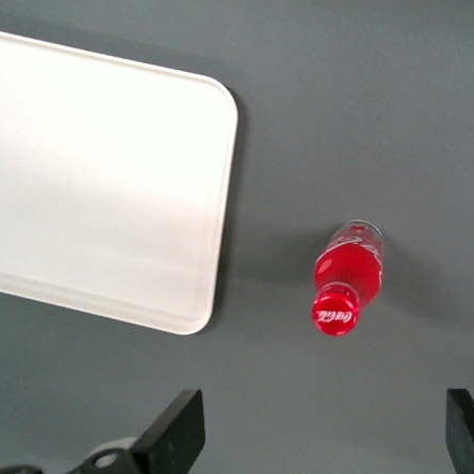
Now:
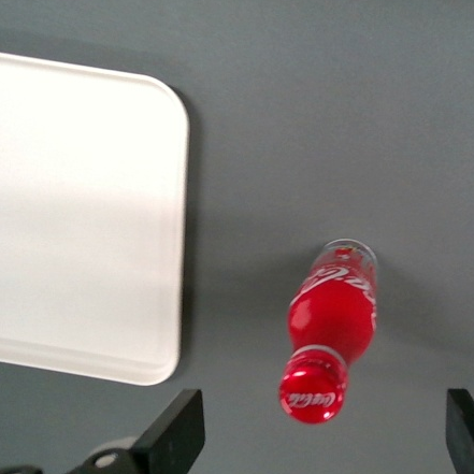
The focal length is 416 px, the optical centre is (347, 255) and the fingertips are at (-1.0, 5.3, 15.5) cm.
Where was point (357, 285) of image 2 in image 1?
[369, 249]
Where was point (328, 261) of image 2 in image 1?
[345, 233]
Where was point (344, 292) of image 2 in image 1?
[359, 252]
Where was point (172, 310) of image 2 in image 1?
[210, 269]
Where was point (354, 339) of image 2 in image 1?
[365, 283]
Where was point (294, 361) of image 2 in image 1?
[322, 291]
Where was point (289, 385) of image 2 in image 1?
[318, 306]
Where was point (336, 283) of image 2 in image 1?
[353, 245]
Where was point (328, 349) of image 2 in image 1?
[347, 285]
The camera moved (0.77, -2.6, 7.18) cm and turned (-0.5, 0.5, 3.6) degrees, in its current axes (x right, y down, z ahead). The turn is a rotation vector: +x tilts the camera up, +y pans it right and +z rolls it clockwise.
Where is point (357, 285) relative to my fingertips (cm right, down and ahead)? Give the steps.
In image 1: (369, 249)
Lens distortion: small
Without the rotation = (369, 249) rotated by (0.5, -0.5, -3.6) degrees = (365, 244)
Shift in y = 244 − 285 = -41 px
Pixels from centre = 244 − 255 = -11 px
Depth = (focal length × move down − pixels from centre × move ahead) ÷ shift = (416 × (-2.6) − (-11) × 7.18) ÷ (-41) = (-1081.6 − (-78.98)) ÷ (-41) = -1002.62 ÷ (-41) = 24.5 cm
Right of the camera = (x − centre x) × depth ÷ focal length = (357 − 347) × 24.5 ÷ 416 = 0.6 cm
Down from the camera = (y − centre y) × depth ÷ focal length = (285 − 255) × 24.5 ÷ 416 = 1.8 cm
Offset = (right, down, depth) − fingertips = (0.6, 1.8, 24.5) − (-1.0, 5.3, 15.5) = (1.6, -3.5, 9.0) cm
Between the fingers? no
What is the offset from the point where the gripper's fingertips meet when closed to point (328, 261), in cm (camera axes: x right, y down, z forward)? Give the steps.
In image 1: (345, 233)
Lens distortion: small
Without the rotation = (345, 233) rotated by (0.5, -0.5, -3.6) degrees = (340, 230)
Shift in y = 230 − 261 = -31 px
Pixels from centre = 230 − 255 = -25 px
Depth = (focal length × move down − pixels from centre × move ahead) ÷ shift = (416 × (-2.6) − (-25) × 7.18) ÷ (-31) = (-1081.6 − (-179.5)) ÷ (-31) = -902.1 ÷ (-31) = 29.1 cm
Right of the camera = (x − centre x) × depth ÷ focal length = (328 − 347) × 29.1 ÷ 416 = -1.3 cm
Down from the camera = (y − centre y) × depth ÷ focal length = (261 − 255) × 29.1 ÷ 416 = 0.4 cm
Offset = (right, down, depth) − fingertips = (-1.3, 0.4, 29.1) − (-1.0, 5.3, 15.5) = (-0.3, -4.9, 13.6) cm
Between the fingers? no
